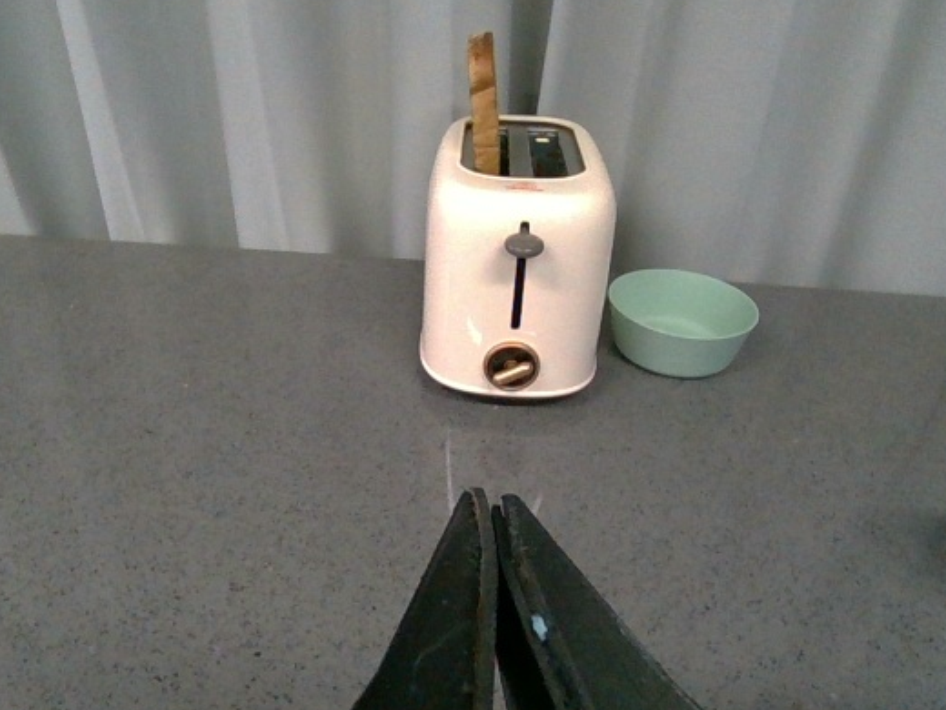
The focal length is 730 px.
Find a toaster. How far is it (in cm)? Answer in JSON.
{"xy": [519, 244], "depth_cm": 44.6}
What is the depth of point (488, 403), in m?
0.551
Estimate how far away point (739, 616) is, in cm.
38.5
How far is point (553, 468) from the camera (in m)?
0.486
